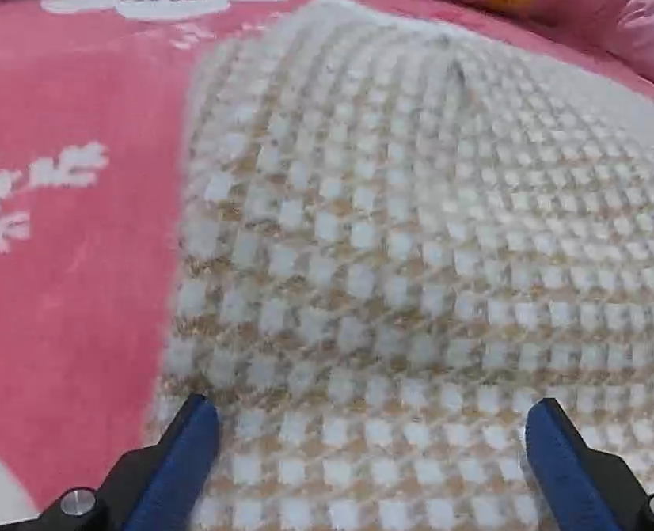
which nearer the point at 151,149 or the point at 356,371: point at 356,371
the checked knit garment at pixel 446,259 camera range (mm): 134
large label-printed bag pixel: Large label-printed bag not visible.
